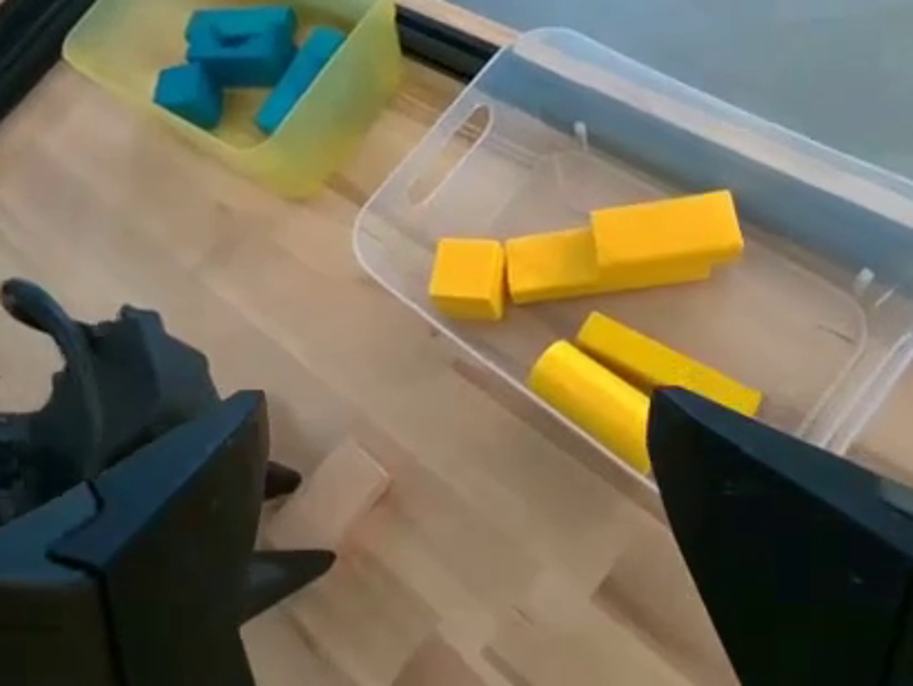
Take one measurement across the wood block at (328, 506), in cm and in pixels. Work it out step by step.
Actual size ≈ 3.0 cm
Endpoints: (303, 485), (351, 525)
Apparent size = √((351 − 303)² + (525 − 485)²) = 62 px
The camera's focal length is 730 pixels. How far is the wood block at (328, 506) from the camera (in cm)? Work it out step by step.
Depth = focal length × actual size ÷ apparent size = 730 × 3.0 ÷ 62 = 35.3 cm
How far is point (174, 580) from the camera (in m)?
0.074
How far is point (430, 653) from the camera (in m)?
0.310
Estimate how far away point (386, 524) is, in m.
0.339
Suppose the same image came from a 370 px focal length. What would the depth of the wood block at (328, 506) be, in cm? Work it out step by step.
Depth = focal length × actual size ÷ apparent size = 370 × 3.0 ÷ 62 = 17.9 cm
